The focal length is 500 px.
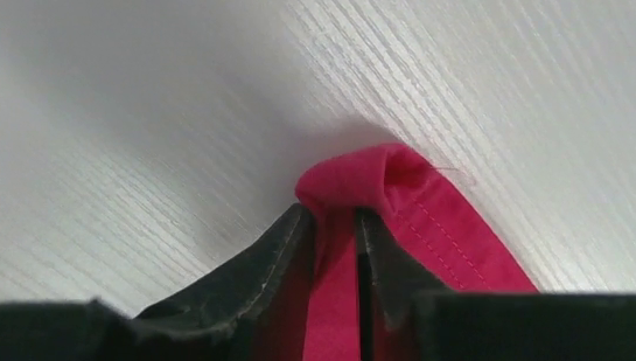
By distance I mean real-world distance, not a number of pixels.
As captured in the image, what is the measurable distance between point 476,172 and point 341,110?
49 millimetres

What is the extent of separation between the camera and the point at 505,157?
15.6cm

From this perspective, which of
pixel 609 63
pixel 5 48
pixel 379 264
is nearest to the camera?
pixel 379 264

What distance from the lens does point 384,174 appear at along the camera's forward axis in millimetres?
144

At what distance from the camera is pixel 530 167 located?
15.8 cm

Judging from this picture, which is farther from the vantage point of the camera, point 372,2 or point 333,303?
point 333,303

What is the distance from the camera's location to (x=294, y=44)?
0.447 feet

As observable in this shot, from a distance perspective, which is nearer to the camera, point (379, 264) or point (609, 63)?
point (379, 264)

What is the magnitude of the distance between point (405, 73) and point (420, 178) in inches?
1.27

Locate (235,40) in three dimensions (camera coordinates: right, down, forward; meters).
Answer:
(-0.022, -0.038, 0.134)

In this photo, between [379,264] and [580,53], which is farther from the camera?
[580,53]

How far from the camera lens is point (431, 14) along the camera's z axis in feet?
0.452

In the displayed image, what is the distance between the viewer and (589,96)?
0.499ft

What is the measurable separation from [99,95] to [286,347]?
8.4 centimetres

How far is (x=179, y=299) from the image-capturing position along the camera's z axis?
0.080m

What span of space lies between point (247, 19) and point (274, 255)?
2.60 inches

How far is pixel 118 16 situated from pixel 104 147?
3.5 cm

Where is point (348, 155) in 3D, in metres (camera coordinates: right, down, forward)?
(0.009, -0.007, 0.148)

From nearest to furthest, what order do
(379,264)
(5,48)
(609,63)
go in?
(379,264)
(5,48)
(609,63)

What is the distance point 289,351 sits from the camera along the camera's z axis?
4.02 inches

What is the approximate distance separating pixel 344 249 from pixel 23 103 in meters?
0.095

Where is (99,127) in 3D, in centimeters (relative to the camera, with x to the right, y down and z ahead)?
(-5.8, -1.4, 13.8)

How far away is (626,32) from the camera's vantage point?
0.146 meters
